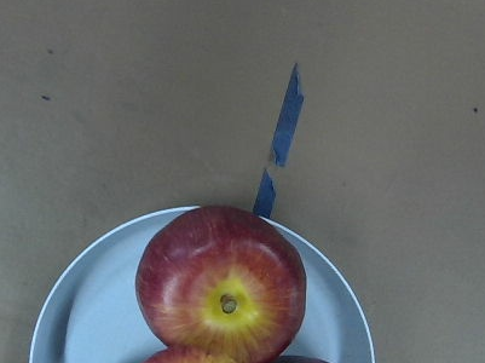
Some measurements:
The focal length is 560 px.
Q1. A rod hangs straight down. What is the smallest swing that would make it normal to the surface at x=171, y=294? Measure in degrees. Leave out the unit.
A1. 16

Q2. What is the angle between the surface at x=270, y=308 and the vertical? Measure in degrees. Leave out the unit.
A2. 81

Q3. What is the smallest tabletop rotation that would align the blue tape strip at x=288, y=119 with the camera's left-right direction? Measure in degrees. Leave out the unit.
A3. 76

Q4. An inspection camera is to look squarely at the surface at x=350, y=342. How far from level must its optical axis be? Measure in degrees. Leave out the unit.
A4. 36

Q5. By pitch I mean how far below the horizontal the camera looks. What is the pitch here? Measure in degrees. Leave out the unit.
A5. 85

